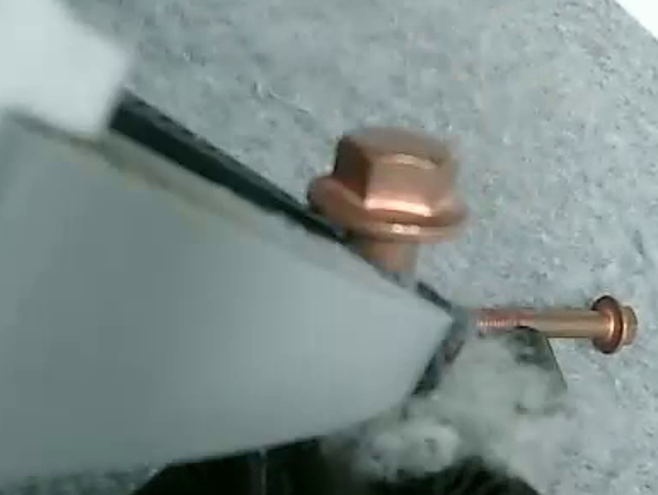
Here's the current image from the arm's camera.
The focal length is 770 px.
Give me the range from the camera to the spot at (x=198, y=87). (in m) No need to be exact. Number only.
0.27

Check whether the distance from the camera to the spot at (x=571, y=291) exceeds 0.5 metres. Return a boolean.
False

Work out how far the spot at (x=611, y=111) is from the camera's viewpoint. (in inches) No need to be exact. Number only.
15

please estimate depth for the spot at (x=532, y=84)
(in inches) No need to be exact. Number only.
14

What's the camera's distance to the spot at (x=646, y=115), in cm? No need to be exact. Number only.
38

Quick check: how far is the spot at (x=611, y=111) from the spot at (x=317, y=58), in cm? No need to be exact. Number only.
15

